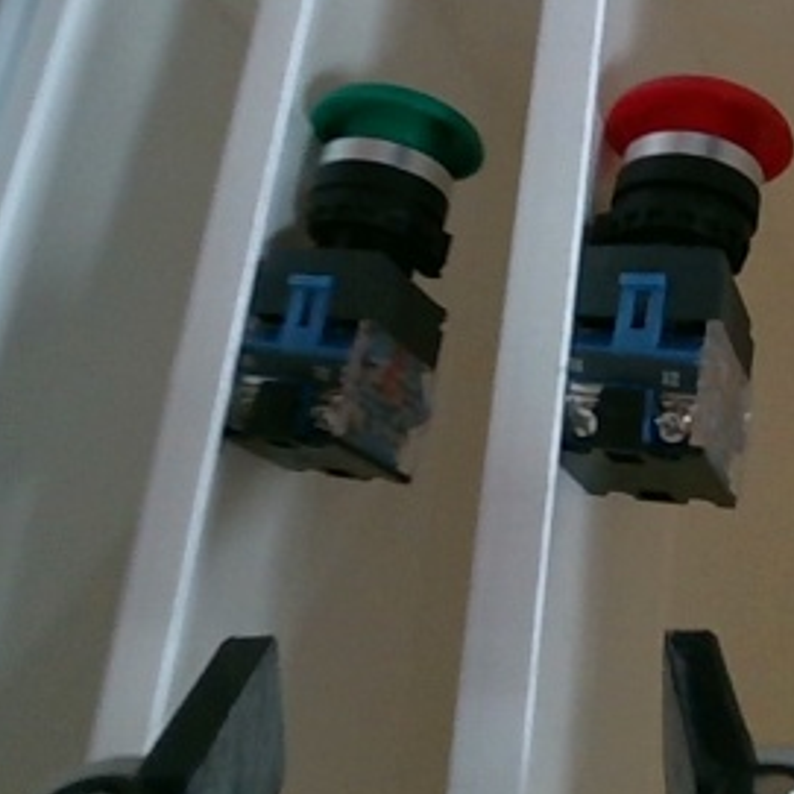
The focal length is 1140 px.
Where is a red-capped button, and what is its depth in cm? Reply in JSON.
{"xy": [689, 101], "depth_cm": 21.8}
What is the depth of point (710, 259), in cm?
20.1
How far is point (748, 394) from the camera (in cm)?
21.9
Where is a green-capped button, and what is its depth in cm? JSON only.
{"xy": [364, 109], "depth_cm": 23.0}
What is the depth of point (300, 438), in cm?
20.4
